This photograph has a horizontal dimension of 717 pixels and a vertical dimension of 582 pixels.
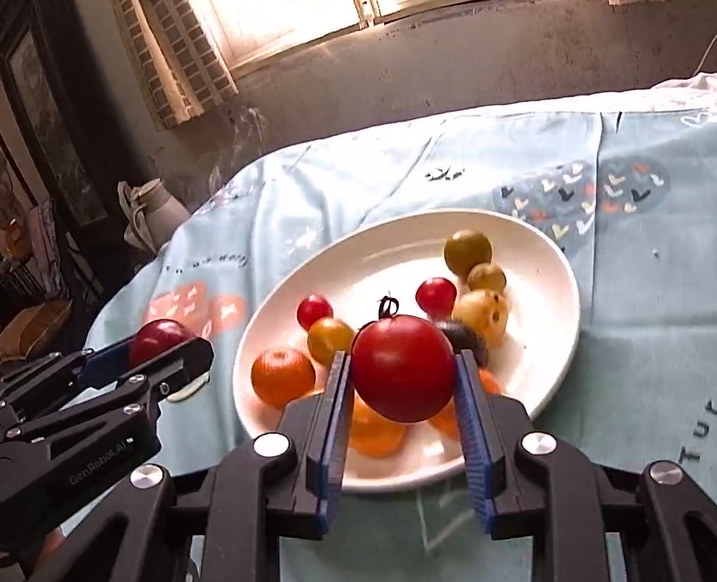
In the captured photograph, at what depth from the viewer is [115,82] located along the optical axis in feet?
4.325

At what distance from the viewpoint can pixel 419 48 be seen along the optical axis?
95.0cm

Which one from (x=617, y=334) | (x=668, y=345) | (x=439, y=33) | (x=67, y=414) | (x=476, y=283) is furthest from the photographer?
(x=439, y=33)

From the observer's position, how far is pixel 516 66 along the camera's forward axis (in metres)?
0.897

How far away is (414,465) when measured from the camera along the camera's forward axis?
232mm

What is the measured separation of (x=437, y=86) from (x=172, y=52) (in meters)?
0.794

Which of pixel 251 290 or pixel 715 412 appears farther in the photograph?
pixel 251 290

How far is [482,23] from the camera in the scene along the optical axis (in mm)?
851

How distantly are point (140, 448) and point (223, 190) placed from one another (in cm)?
67.0

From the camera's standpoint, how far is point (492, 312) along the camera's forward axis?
262 millimetres

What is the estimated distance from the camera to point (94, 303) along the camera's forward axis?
1.819 metres

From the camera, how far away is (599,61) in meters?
0.801

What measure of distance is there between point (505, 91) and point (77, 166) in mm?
1577

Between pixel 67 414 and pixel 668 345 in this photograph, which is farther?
pixel 668 345

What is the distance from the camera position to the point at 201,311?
0.444m

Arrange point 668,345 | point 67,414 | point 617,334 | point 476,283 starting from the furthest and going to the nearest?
point 476,283
point 617,334
point 668,345
point 67,414

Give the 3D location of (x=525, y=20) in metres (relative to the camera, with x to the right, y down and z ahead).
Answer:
(0.385, -0.643, 0.807)

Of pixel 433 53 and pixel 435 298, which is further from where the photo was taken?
pixel 433 53

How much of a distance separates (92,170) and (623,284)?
171.5cm

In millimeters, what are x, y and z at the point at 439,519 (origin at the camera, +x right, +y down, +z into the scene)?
(41, 127, 208)

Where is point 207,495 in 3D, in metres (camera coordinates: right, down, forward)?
(-0.028, 0.037, 0.069)

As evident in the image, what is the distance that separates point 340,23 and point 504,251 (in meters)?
0.944

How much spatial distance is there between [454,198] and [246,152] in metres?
0.929
